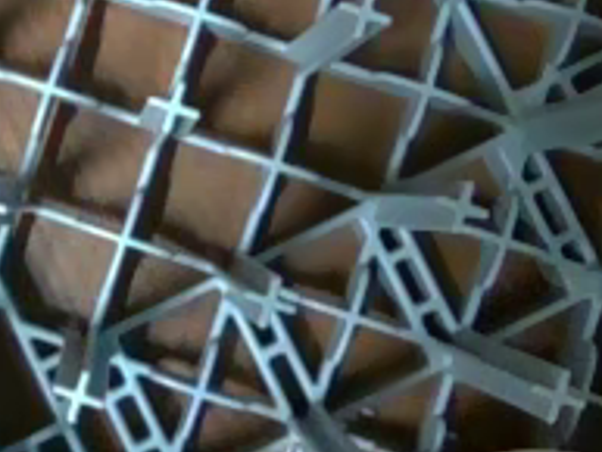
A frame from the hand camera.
the depth at the point at [282, 4]? (Unit: millimeters)
326
What's the z-distance of the point at [453, 201] from the camera? (Unit: millimeters)
318
Compute the norm of the vector from the point at [57, 300] to the point at [550, 154]. (Unit: millimeters)
163
Measure the straight-line distance from the point at [14, 20] to the point at [528, 300]. (Unit: millimeters)
185
